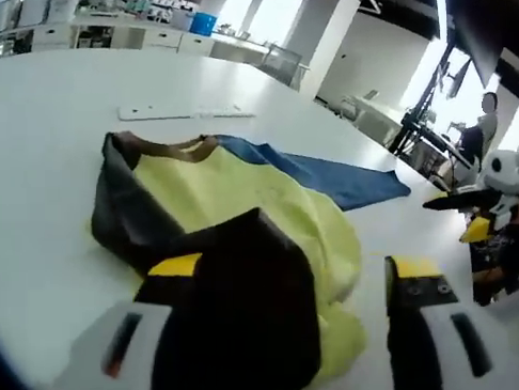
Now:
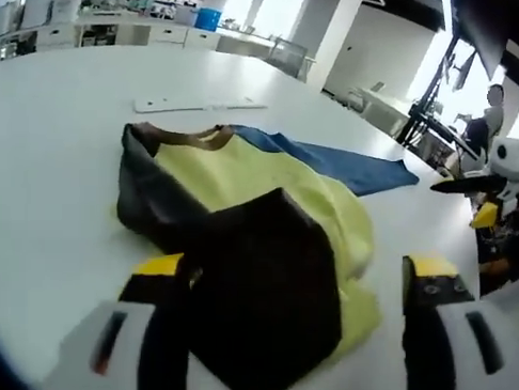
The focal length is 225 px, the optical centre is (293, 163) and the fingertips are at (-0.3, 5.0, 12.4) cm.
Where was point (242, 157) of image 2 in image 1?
[225, 170]
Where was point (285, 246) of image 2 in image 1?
[260, 271]
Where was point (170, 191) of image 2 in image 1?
[145, 208]
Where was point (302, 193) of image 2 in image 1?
[286, 210]
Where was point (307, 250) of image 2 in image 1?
[286, 273]
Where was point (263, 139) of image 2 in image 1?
[248, 150]
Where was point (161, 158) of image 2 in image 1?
[140, 171]
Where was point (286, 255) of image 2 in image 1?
[261, 281]
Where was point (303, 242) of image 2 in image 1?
[282, 264]
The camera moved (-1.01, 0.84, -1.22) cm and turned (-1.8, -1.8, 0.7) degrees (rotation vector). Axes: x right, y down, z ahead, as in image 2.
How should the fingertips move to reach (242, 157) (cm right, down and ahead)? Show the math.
Match in image 1: (225, 170)
Lens distortion: small
Corrected for the turn = (225, 170) rotated by (1.8, 1.8, -0.7) degrees = (233, 164)
Shift in x = 233 - 242 = -9 px, too small to triangulate
Depth ~ 29.0 cm
Right of the camera = (x - centre x) * depth / focal length = (242 - 293) * 29.0 / 225 = -6.6 cm
Down from the camera = (y - centre y) * depth / focal length = (157 - 163) * 29.0 / 225 = -0.8 cm
From the fingertips = (right, down, depth) - fingertips = (-6.6, -0.8, 29.0) - (-0.3, 5.0, 12.4) = (-6.3, -5.8, 16.6) cm
Would the fingertips close on that exact spot? no
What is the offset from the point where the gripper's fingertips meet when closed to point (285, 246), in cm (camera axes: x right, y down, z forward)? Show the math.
Match in image 1: (260, 271)
Lens distortion: too large to triangulate
Depth ~ 14.4 cm
Right of the camera ~ -0.6 cm
Down from the camera ~ 5.6 cm
From the fingertips = (right, down, depth) - fingertips = (-0.6, 5.6, 14.4) - (-0.3, 5.0, 12.4) = (-0.3, 0.6, 2.0) cm
Would the fingertips close on that exact spot? no
